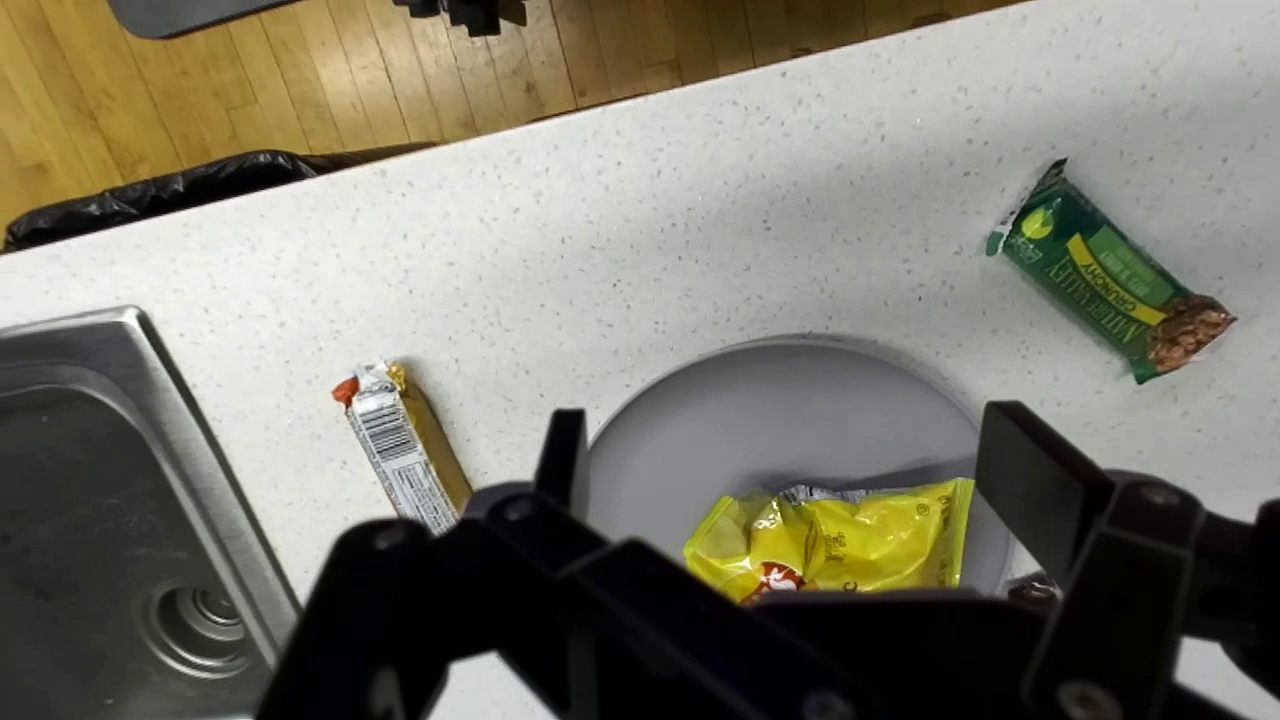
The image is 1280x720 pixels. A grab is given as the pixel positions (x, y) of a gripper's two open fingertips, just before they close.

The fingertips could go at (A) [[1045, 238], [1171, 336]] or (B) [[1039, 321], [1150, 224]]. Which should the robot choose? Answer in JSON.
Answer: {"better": "B", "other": "too_narrow"}

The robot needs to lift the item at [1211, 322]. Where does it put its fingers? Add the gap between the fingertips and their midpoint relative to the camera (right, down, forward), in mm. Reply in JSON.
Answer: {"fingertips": [[1050, 325], [1151, 231]], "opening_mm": 64, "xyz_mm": [232, -37, 374]}

